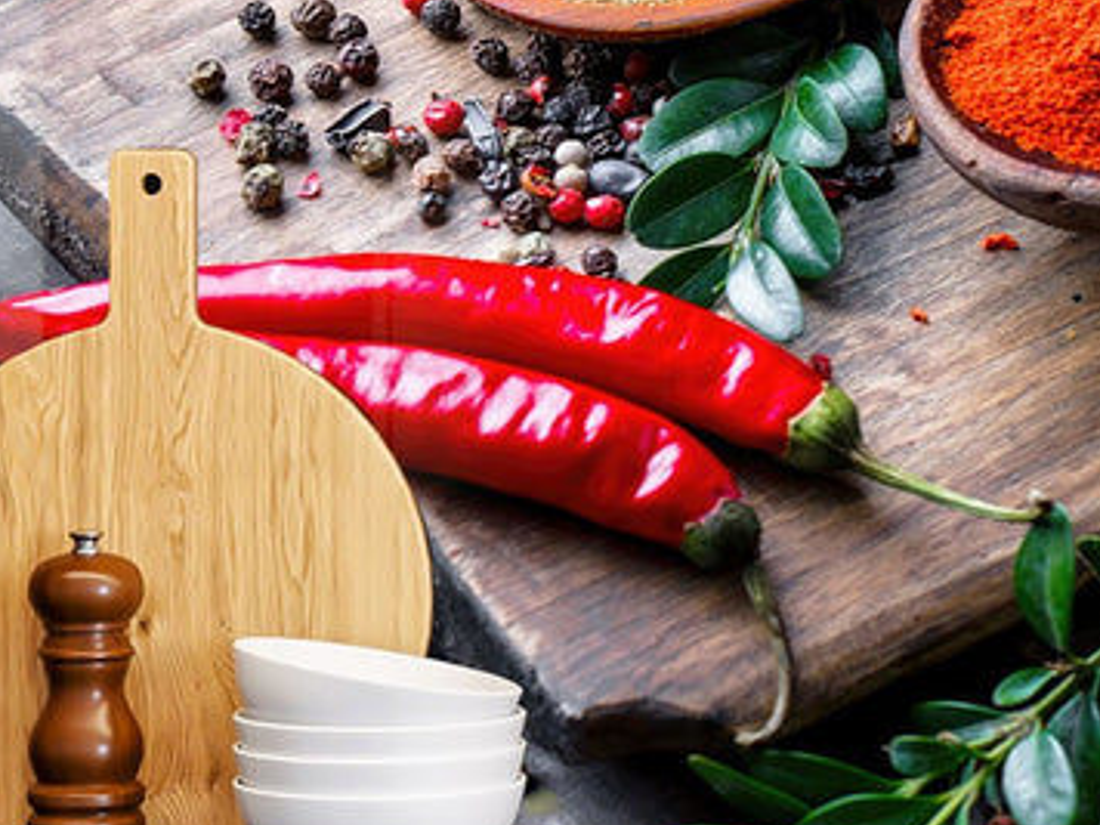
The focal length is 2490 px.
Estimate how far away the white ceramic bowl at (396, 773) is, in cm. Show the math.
Endpoints: (237, 773), (523, 764)
True size ≈ 17.6 cm
Size in pixels = sqrt((523 - 237)^2 + (773 - 764)^2) = 286 px
Depth = focal length * true size / size in pixels = 2490 * 17.6 / 286 = 153.2 cm
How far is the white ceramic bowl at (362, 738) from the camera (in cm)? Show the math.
Endpoints: (235, 738), (525, 734)
True size ≈ 17.8 cm
Size in pixels = sqrt((525 - 235)^2 + (738 - 734)^2) = 290 px
Depth = focal length * true size / size in pixels = 2490 * 17.8 / 290 = 152.8 cm
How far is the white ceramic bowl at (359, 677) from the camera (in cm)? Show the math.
Endpoints: (233, 677), (521, 699)
True size ≈ 17.8 cm
Size in pixels = sqrt((521 - 233)^2 + (699 - 677)^2) = 289 px
Depth = focal length * true size / size in pixels = 2490 * 17.8 / 289 = 153.4 cm
